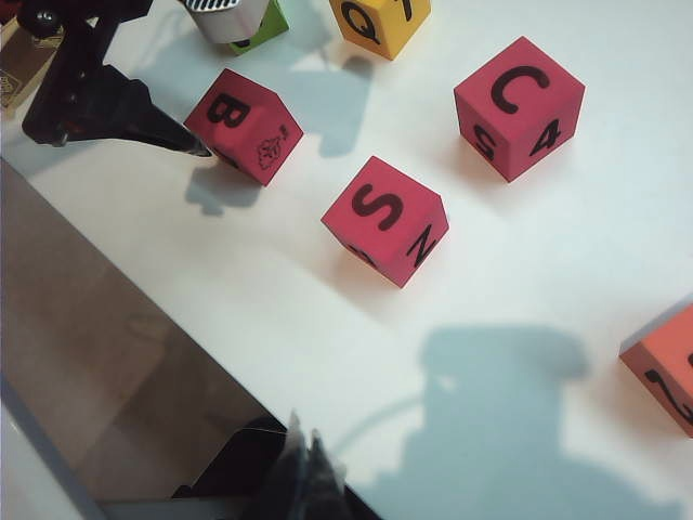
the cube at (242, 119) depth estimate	33 cm
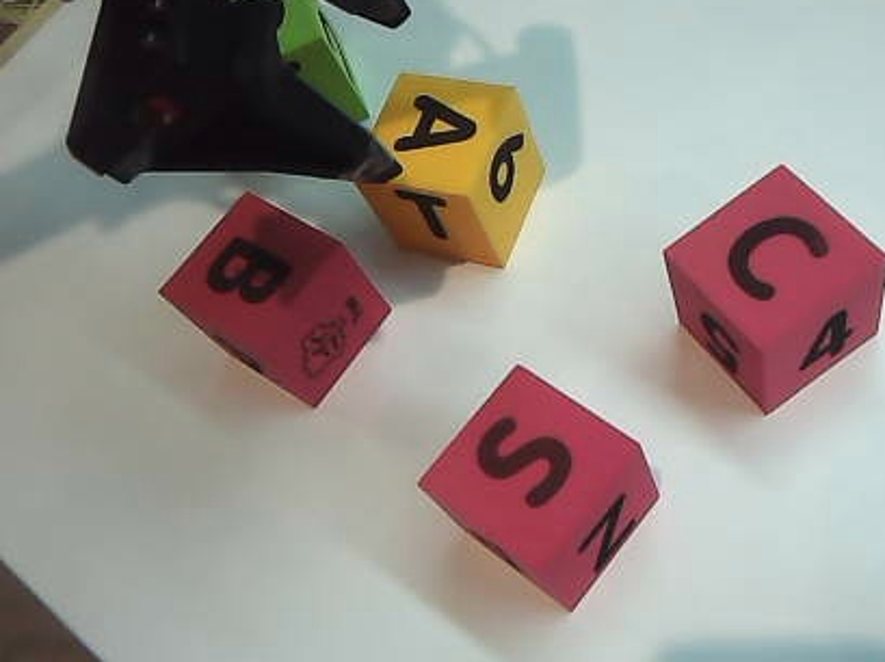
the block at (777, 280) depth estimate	31 cm
